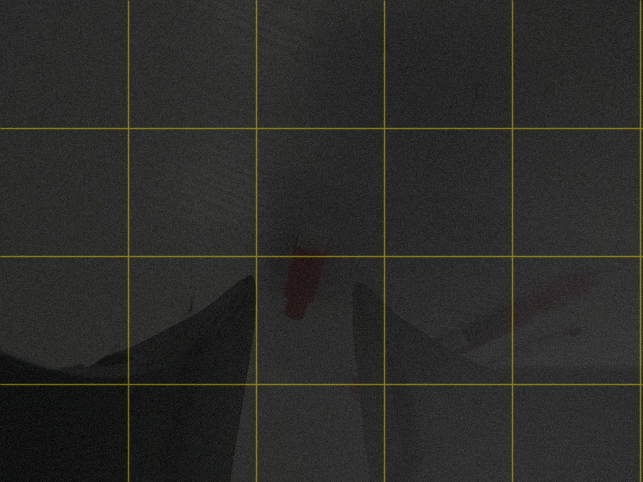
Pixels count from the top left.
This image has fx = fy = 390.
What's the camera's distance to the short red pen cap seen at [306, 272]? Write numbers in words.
six inches

